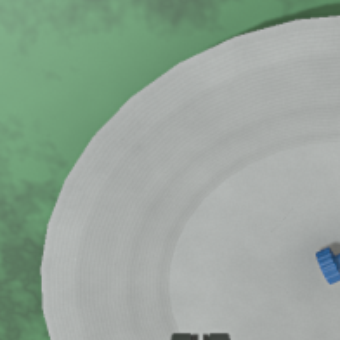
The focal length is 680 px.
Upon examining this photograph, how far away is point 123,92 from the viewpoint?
10.17 inches

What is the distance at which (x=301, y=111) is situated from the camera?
246mm

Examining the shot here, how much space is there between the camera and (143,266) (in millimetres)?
281

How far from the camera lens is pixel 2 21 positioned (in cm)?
25.1

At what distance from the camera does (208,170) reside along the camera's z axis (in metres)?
0.262

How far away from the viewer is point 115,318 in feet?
0.947

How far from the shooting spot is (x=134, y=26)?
0.248m
